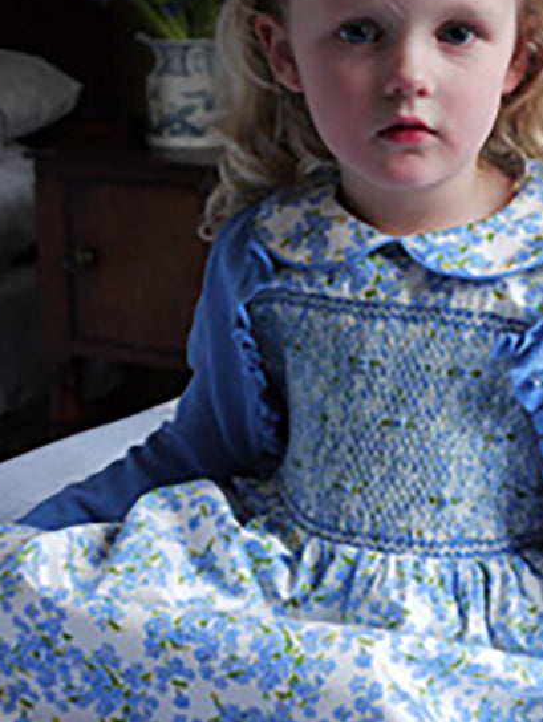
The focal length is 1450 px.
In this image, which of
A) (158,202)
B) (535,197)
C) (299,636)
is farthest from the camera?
(158,202)

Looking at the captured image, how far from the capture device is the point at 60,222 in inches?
94.3

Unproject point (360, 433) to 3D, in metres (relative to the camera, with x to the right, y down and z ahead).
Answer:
(0.06, 0.05, 1.03)

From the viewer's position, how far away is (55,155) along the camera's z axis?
2.36 m

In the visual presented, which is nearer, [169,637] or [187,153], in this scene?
[169,637]

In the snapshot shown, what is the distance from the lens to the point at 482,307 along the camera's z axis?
39.4 inches

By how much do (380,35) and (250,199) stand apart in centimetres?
27

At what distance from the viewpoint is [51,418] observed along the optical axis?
247cm

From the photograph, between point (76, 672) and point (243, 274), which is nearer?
point (76, 672)

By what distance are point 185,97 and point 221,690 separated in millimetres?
1639

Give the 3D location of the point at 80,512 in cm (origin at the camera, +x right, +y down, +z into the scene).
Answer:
(-15, 12, 115)

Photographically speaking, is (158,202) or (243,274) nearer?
(243,274)

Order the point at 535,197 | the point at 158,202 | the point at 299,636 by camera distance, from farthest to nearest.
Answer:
the point at 158,202 → the point at 535,197 → the point at 299,636

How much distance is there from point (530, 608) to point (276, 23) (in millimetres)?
468

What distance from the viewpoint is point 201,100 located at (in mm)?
2400

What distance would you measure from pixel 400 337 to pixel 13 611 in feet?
1.05

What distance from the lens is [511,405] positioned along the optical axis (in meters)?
1.01

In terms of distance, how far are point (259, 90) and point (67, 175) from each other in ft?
4.09

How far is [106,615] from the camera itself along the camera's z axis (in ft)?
3.00

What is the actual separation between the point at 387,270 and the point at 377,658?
0.98 ft

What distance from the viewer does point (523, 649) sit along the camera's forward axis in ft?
3.17

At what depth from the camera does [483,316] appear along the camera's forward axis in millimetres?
1001

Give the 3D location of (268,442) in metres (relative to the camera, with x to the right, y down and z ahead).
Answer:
(0.00, 0.06, 1.16)
